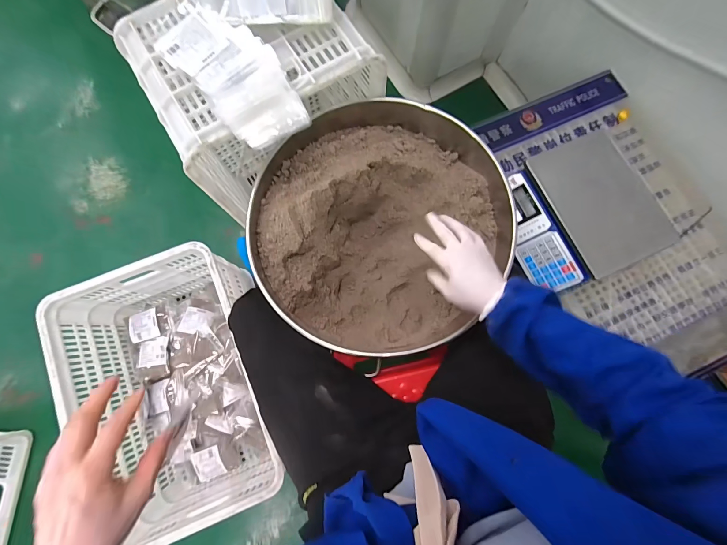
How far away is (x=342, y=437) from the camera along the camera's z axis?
0.492m

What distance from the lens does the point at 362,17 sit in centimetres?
134.3

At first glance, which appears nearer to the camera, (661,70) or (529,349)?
(529,349)

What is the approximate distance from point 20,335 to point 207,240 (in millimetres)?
742

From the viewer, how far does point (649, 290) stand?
31.18 inches

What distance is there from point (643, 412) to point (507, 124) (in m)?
0.801

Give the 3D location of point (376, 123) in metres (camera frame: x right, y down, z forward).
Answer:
(0.031, -0.342, 0.735)

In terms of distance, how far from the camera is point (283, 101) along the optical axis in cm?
53.4

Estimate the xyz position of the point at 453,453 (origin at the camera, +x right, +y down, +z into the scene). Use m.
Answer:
(0.092, 0.184, 0.325)

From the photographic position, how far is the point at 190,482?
0.953 meters

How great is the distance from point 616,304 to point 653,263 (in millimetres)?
152

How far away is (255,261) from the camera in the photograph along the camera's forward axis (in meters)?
0.608

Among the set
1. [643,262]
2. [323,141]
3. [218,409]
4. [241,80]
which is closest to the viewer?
[241,80]

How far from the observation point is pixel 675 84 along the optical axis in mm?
842

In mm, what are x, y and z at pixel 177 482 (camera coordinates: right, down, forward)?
(-553, 622, 948)

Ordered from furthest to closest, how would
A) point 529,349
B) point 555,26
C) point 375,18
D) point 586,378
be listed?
point 375,18 → point 555,26 → point 529,349 → point 586,378

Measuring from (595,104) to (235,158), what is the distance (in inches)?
44.06

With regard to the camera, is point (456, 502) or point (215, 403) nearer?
point (456, 502)

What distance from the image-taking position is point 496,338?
0.443 meters

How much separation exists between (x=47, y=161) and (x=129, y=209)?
1.097 ft

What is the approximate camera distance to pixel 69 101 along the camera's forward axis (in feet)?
3.982

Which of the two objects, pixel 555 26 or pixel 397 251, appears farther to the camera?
pixel 555 26

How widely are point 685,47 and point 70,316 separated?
1.687 m
